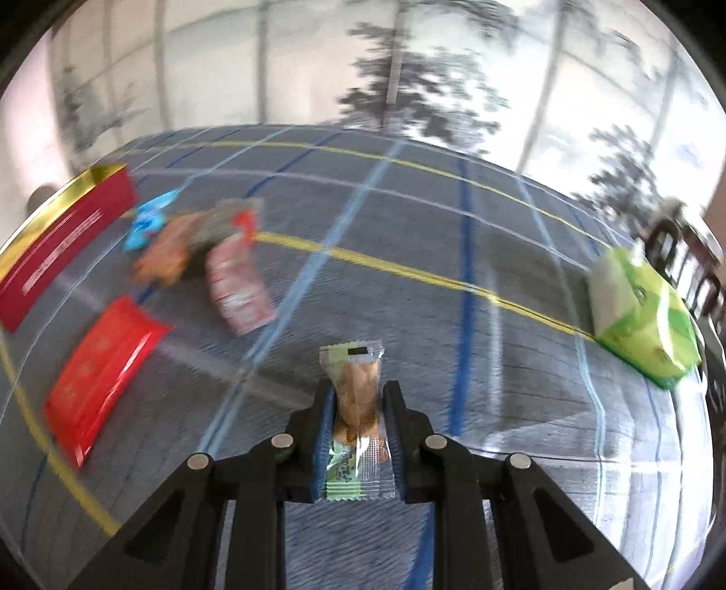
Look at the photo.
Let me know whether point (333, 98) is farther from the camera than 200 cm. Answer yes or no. No.
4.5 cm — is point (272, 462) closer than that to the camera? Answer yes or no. No.
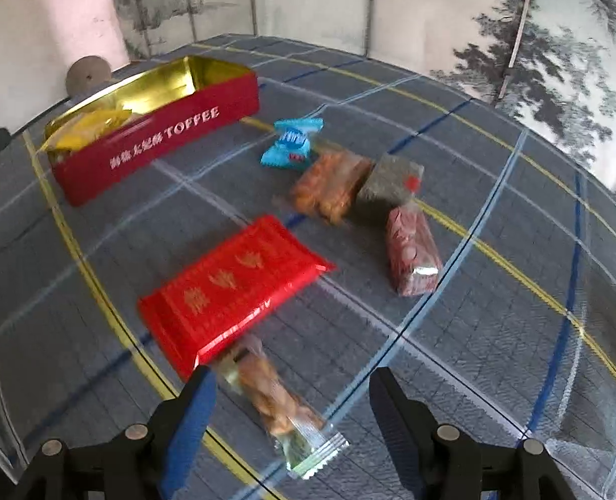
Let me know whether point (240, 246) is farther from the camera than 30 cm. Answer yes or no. No.
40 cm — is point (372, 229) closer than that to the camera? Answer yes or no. Yes.
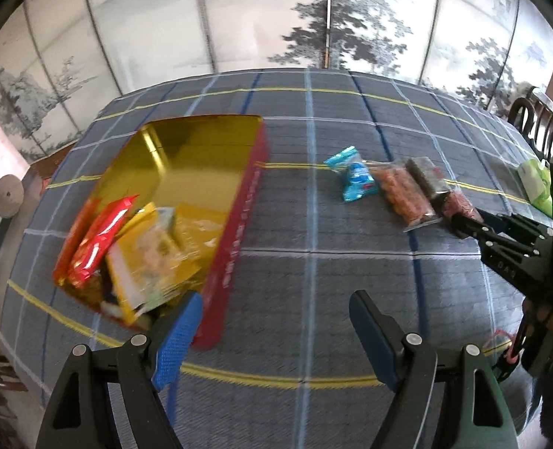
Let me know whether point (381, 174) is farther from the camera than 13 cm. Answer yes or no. Yes.
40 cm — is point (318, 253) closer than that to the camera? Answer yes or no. Yes.
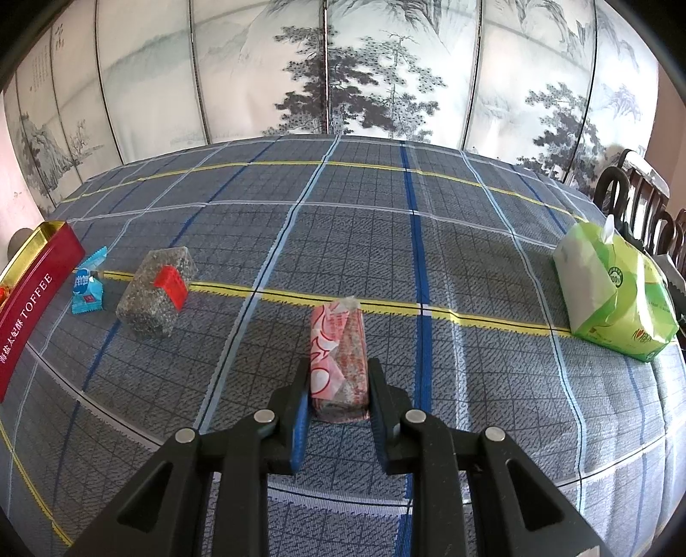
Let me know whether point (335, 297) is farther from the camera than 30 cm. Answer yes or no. No.
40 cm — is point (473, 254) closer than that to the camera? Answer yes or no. Yes.
